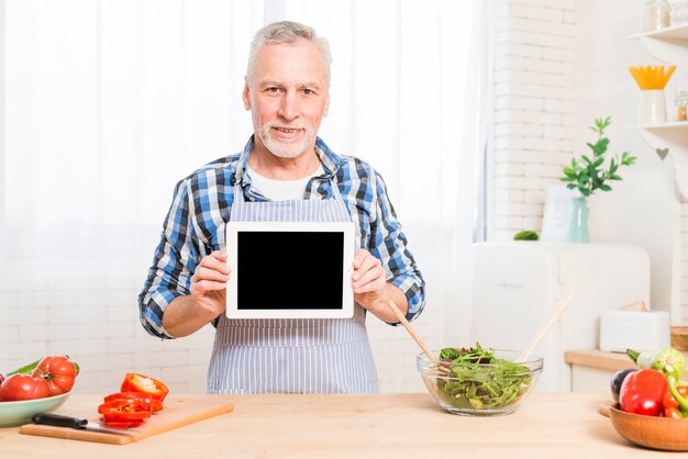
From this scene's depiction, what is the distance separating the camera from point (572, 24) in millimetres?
4871

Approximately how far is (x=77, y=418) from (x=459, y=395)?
0.81 meters

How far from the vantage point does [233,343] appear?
2547 millimetres

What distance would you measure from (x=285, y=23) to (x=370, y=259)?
2.66ft

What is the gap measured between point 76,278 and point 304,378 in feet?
5.35

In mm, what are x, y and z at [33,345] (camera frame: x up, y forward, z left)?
(-475, 3729, 1273)

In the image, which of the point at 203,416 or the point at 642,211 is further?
the point at 642,211

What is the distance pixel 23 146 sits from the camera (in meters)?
3.69

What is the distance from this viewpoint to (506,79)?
4.70m

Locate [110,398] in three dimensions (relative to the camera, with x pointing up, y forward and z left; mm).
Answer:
(-349, 1880, 483)

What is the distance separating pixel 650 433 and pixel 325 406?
28.9 inches

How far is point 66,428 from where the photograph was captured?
1810 millimetres

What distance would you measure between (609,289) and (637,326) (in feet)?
0.88

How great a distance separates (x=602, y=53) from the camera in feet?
15.4

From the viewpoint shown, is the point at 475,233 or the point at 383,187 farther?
the point at 475,233

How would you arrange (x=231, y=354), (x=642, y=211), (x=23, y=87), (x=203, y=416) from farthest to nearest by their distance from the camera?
(x=642, y=211)
(x=23, y=87)
(x=231, y=354)
(x=203, y=416)

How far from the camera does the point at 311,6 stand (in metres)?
4.25

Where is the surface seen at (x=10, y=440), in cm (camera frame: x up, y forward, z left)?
(-41, 177, 65)

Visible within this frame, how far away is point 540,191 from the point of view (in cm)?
480

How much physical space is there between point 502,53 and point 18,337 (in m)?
2.74

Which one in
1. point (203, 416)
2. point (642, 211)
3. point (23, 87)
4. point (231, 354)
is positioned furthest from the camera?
point (642, 211)

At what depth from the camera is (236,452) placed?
1695 mm

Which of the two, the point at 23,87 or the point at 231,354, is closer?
the point at 231,354
